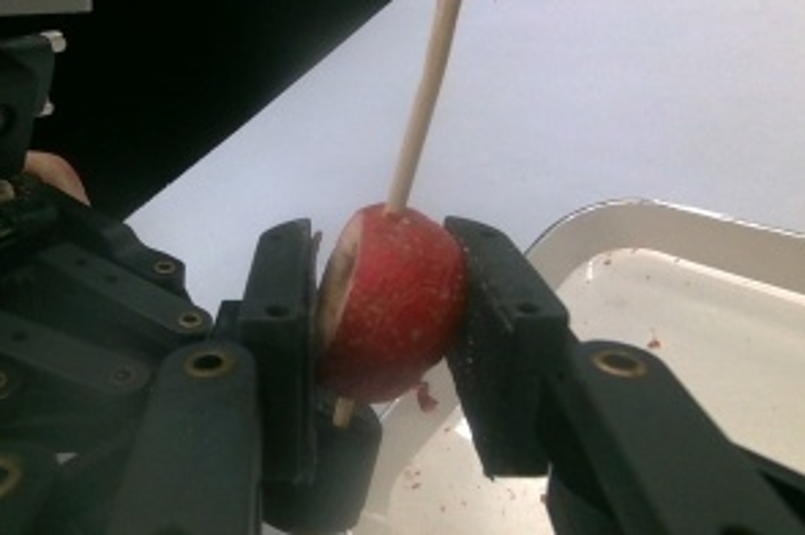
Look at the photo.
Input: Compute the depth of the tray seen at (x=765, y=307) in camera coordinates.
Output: Around 17.3cm.
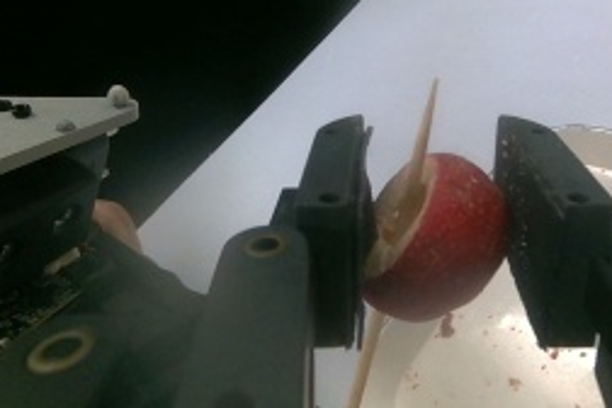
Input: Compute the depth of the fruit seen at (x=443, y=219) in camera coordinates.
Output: Around 8.9cm.
